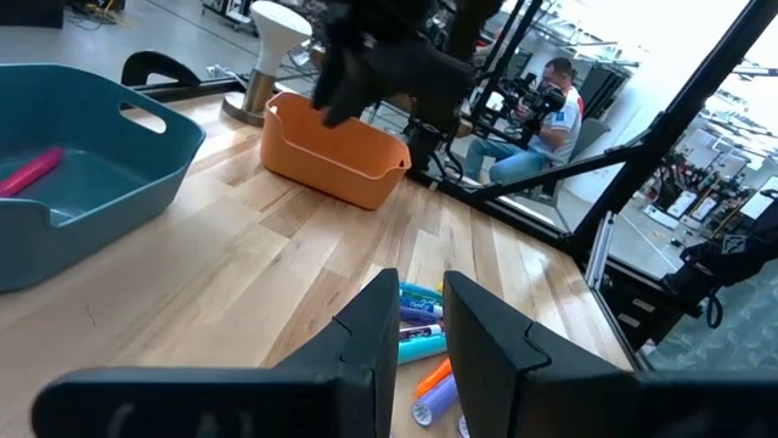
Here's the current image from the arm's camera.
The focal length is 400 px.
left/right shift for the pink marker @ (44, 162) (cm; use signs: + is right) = -30.8
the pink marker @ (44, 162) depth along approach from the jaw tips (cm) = 23.3
